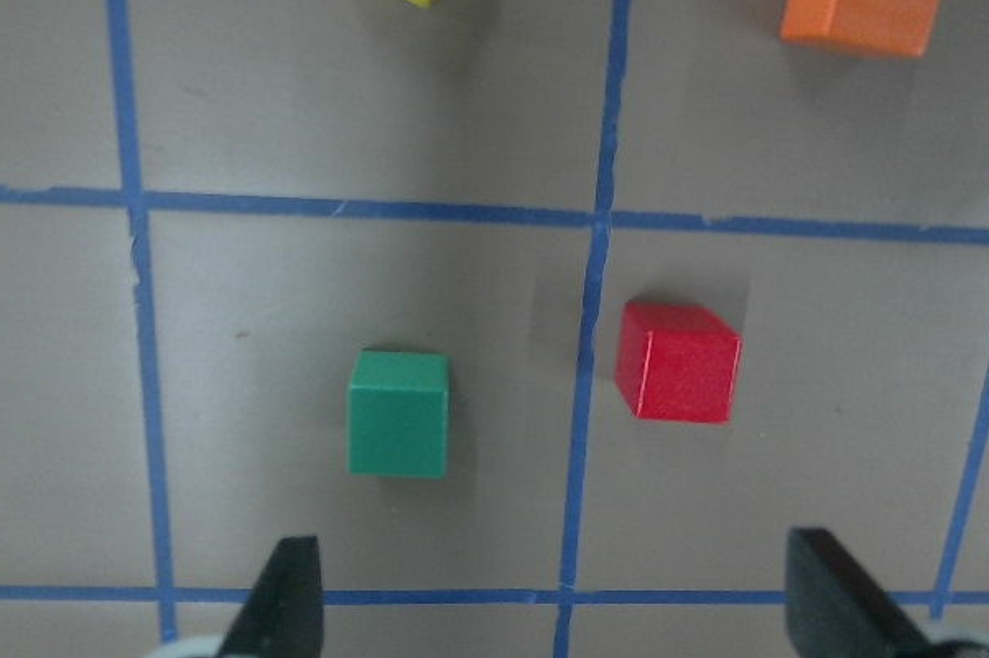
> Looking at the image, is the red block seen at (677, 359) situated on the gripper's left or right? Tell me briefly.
Looks like right.
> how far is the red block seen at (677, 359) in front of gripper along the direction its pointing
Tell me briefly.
25.4 centimetres ahead.
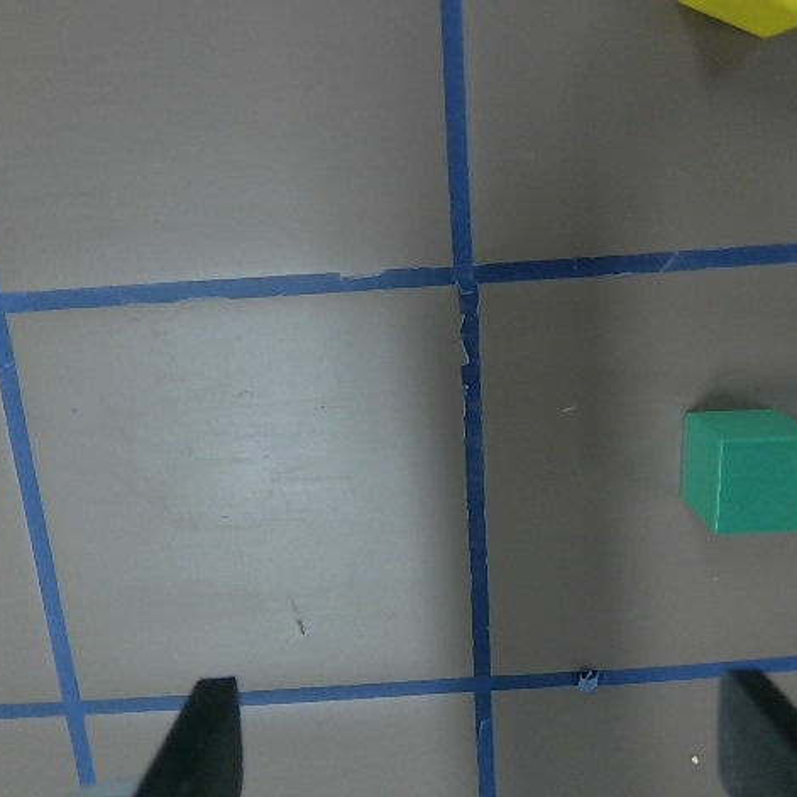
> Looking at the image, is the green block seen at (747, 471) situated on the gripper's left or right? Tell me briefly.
Looks like right.
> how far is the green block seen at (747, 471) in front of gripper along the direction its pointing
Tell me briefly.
21.5 centimetres ahead.
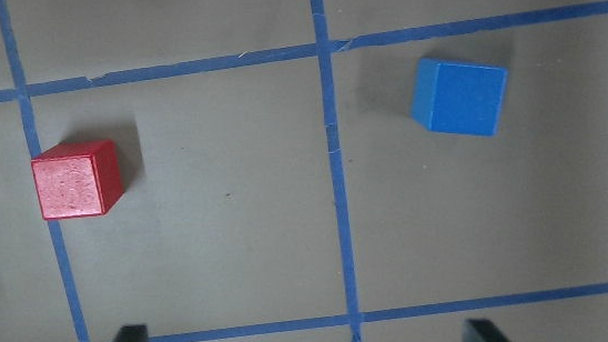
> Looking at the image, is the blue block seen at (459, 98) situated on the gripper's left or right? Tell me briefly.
Looks like right.
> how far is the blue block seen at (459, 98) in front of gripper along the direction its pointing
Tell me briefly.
21.3 centimetres ahead.
